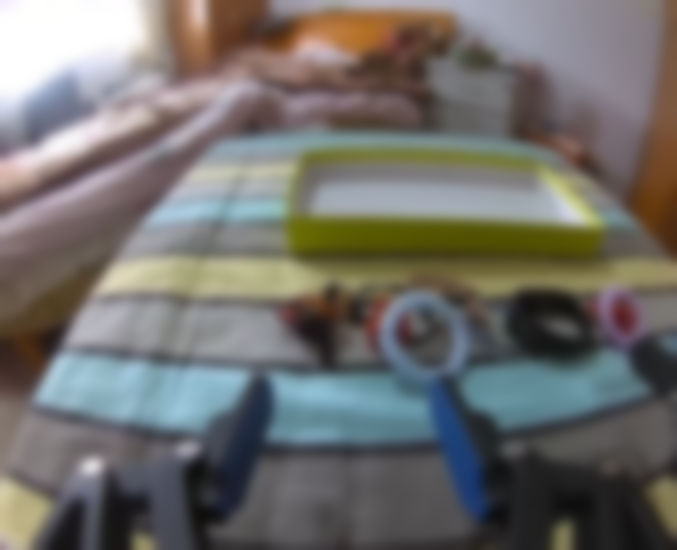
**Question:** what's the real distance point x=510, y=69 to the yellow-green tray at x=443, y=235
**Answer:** The yellow-green tray at x=443, y=235 lies at a distance from point x=510, y=69 of about 128.6 cm.

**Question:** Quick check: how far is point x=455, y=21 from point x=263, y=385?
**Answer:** The vector from point x=455, y=21 to point x=263, y=385 has a length of 191.9 cm.

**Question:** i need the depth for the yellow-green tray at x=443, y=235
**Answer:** The distance from the camera to the yellow-green tray at x=443, y=235 is 25.0 cm.

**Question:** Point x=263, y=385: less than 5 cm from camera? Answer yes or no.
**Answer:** no

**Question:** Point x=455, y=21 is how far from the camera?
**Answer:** Point x=455, y=21 is at a depth of 134.3 cm.

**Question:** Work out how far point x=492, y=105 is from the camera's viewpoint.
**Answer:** Point x=492, y=105 lies at roughly 113.5 cm from the camera.

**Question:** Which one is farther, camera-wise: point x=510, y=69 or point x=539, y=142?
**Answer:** As for point x=510, y=69 and point x=539, y=142, the farther away is point x=539, y=142.

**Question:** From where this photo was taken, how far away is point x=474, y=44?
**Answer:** Looking through the camera, point x=474, y=44 is about 137.9 cm away.

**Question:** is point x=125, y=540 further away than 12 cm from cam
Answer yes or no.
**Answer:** no

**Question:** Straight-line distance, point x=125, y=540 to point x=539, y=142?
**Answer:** The direct distance between point x=125, y=540 and point x=539, y=142 works out to 167.6 cm.

